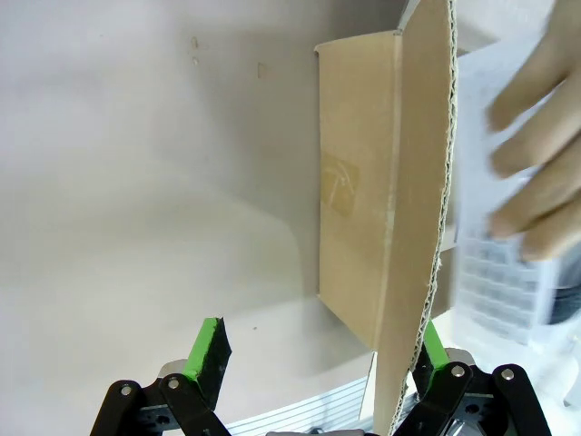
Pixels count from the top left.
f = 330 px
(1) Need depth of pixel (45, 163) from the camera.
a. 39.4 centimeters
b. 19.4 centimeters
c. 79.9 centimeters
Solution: b
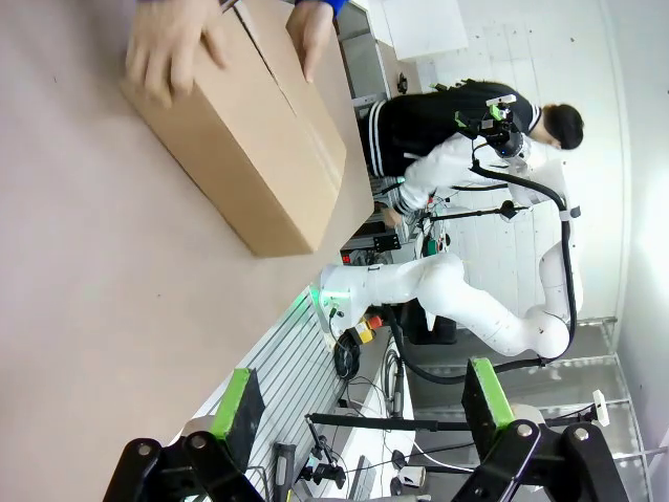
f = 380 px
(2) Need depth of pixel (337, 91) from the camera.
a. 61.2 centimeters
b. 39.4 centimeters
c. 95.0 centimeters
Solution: c
